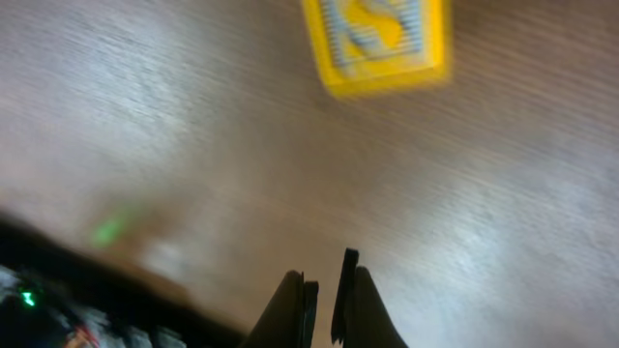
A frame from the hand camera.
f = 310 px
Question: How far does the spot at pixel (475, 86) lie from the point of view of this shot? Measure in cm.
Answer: 10.2

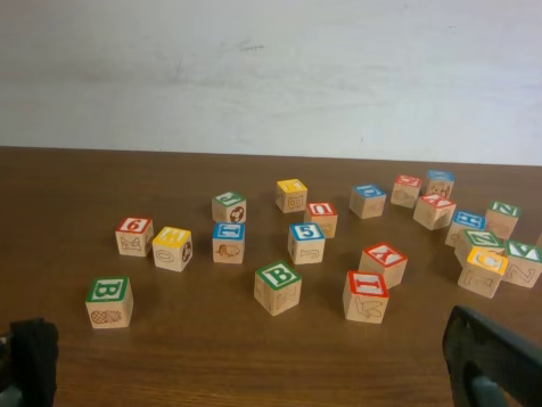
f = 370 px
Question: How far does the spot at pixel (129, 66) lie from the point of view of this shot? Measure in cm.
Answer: 55.2

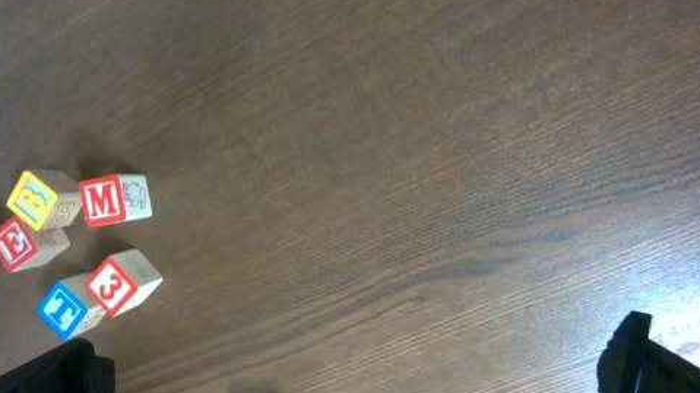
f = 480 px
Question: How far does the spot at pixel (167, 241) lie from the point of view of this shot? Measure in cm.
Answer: 33.0

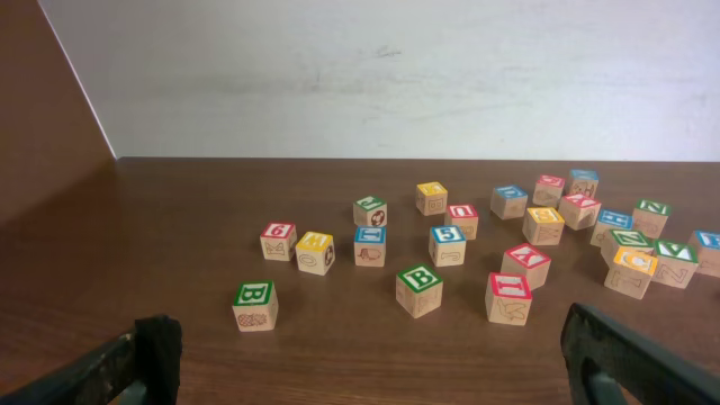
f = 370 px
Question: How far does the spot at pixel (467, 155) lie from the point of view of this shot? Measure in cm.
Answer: 61.1

